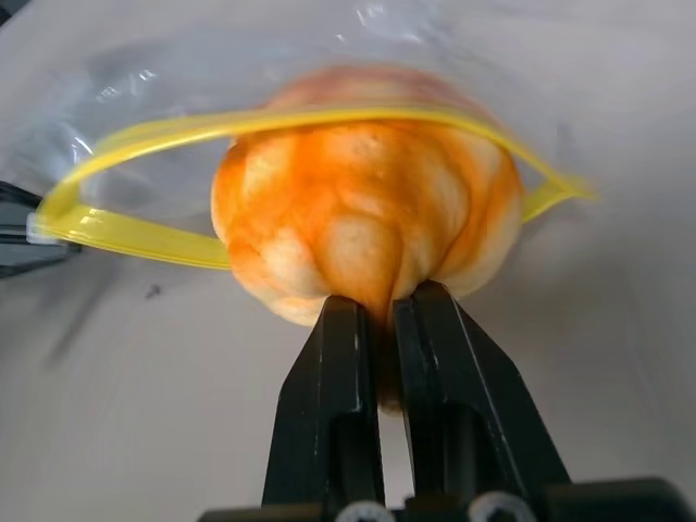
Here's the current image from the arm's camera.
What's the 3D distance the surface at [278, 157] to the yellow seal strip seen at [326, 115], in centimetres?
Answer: 1.4 centimetres.
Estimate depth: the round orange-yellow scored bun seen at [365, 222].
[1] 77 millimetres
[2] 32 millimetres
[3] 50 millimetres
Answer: 1
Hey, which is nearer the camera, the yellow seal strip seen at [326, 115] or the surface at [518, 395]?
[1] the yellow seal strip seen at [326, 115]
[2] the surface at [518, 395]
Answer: 2
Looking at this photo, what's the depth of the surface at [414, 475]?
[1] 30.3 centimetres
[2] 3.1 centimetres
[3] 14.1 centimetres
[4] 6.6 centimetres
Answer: 4
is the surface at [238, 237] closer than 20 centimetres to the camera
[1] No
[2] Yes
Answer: 2
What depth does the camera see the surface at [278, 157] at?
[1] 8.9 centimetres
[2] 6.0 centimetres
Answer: 1
